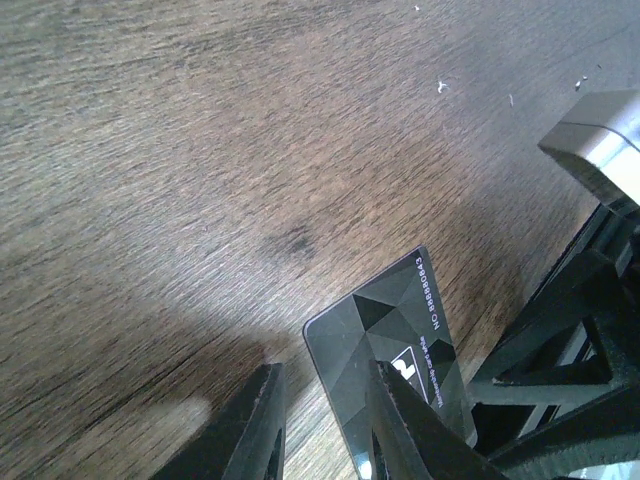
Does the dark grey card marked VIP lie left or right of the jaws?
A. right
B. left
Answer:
A
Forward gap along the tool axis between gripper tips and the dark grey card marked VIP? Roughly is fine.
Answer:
3 cm
